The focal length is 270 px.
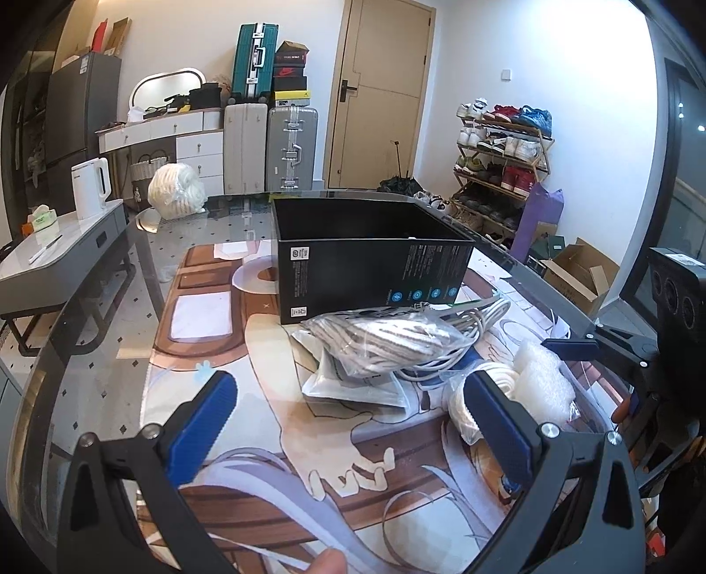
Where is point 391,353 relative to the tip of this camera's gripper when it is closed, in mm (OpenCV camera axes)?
(19, -6, -4)

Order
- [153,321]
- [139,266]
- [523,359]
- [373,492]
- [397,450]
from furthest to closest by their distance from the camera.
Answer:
[139,266] > [153,321] > [523,359] > [397,450] > [373,492]

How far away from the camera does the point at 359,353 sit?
0.13 m

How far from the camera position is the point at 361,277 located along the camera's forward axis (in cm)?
21.1

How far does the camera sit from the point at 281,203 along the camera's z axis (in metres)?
0.27

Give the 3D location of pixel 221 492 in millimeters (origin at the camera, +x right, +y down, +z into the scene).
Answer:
(-68, 104, 101)

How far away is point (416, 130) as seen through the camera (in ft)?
7.61

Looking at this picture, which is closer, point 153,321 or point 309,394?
point 309,394

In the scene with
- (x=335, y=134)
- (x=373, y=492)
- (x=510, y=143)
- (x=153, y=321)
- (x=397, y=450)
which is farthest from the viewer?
(x=335, y=134)

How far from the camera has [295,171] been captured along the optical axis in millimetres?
1769

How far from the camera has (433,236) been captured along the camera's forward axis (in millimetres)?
284

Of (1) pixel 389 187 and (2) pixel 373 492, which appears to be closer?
(2) pixel 373 492

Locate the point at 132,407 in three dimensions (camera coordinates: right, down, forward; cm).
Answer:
(-15.1, 7.8, 12.8)

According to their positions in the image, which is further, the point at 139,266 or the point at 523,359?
the point at 139,266

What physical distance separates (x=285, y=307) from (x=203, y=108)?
1934 millimetres

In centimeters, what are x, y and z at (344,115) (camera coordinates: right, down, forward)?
(-6.2, -159.3, 204.7)

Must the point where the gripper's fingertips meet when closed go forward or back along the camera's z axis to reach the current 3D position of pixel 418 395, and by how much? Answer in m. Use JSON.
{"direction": "forward", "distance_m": 0.043}

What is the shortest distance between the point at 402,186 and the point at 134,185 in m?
2.29

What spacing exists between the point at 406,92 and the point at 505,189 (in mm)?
1520

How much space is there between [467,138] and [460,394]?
1.88m

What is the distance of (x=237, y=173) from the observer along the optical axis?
1.65 meters

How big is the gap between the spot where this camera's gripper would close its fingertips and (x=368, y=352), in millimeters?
11

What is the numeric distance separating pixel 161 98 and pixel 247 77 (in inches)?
31.23

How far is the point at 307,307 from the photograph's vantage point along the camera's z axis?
21.3 cm

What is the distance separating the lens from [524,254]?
50.65 inches

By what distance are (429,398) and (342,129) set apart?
2.50 metres

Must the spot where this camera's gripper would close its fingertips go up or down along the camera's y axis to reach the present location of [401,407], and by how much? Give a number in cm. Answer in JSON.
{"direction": "down", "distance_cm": 4.0}
